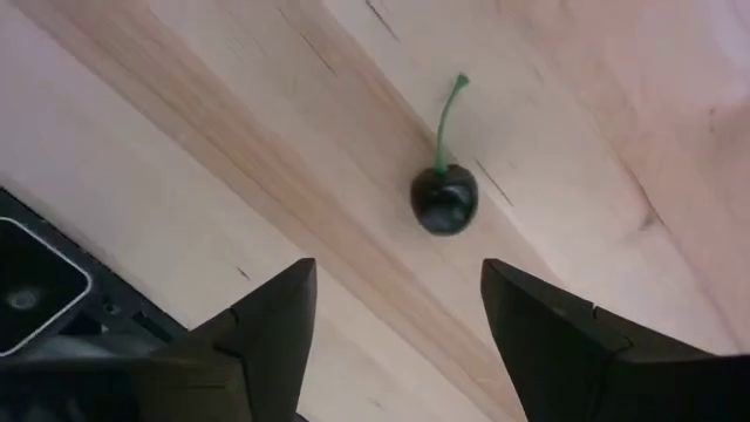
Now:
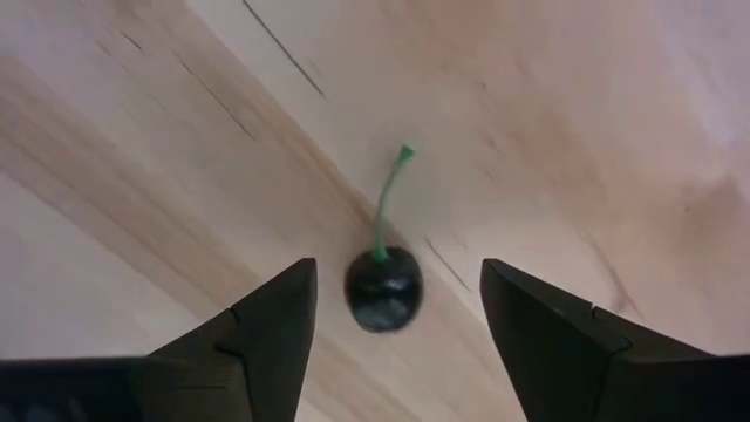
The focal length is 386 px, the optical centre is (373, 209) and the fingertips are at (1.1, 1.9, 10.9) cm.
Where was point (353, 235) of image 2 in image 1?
[416, 156]
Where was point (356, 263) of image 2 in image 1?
[420, 176]
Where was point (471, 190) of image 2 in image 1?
[518, 116]
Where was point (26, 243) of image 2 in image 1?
[147, 169]
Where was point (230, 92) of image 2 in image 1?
[318, 35]
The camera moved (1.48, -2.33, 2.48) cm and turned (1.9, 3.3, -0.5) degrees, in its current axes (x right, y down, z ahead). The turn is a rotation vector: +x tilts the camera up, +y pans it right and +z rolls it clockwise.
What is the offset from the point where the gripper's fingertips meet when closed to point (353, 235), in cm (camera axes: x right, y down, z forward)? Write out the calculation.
Same point in image 1: (416, 156)
Lens distortion: small
With the camera's turn undone = (416, 156) rotated by (-1.9, -3.3, 0.5) degrees = (394, 169)
Shift in y = 169 − 235 = -66 px
Pixels from centre = 169 − 209 = -40 px
Depth = (focal length × move down − pixels from centre × move ahead) ÷ shift = (386 × (-2.33) − (-40) × 2.48) ÷ (-66) = (-899.38 − (-99.2)) ÷ (-66) = -800.18 ÷ (-66) = 12.1 cm
Right of the camera = (x − centre x) × depth ÷ focal length = (353 − 373) × 12.1 ÷ 386 = -0.6 cm
Down from the camera = (y − centre y) × depth ÷ focal length = (235 − 209) × 12.1 ÷ 386 = 0.8 cm
Offset = (right, down, depth) − fingertips = (-0.6, 0.8, 12.1) − (1.1, 1.9, 10.9) = (-1.7, -1.1, 1.2) cm
If I closed now, would that point be between the fingertips? maybe
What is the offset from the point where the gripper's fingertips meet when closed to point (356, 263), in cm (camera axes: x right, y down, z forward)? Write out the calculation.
Same point in image 1: (420, 176)
Lens distortion: small
With the camera's turn undone = (420, 176) rotated by (-1.9, -3.3, 0.5) degrees = (398, 189)
Shift in y = 189 − 263 = -74 px
Pixels from centre = 189 − 209 = -20 px
Depth = (focal length × move down − pixels from centre × move ahead) ÷ shift = (386 × (-2.33) − (-20) × 2.48) ÷ (-74) = (-899.38 − (-49.6)) ÷ (-74) = -849.78 ÷ (-74) = 11.5 cm
Right of the camera = (x − centre x) × depth ÷ focal length = (356 − 373) × 11.5 ÷ 386 = -0.5 cm
Down from the camera = (y − centre y) × depth ÷ focal length = (263 − 209) × 11.5 ÷ 386 = 1.6 cm
Offset = (right, down, depth) − fingertips = (-0.5, 1.6, 11.5) − (1.1, 1.9, 10.9) = (-1.6, -0.3, 0.6) cm
If I closed now, would that point be between the fingertips? maybe
